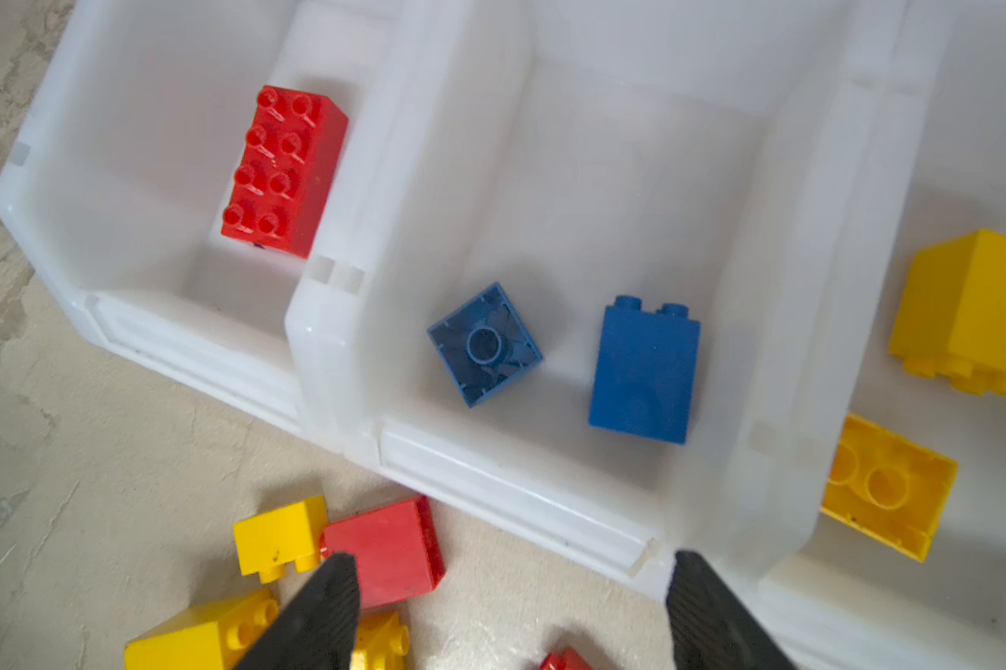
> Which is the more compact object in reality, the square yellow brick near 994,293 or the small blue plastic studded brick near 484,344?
The small blue plastic studded brick.
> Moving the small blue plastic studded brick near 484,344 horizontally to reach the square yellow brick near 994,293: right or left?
Right.
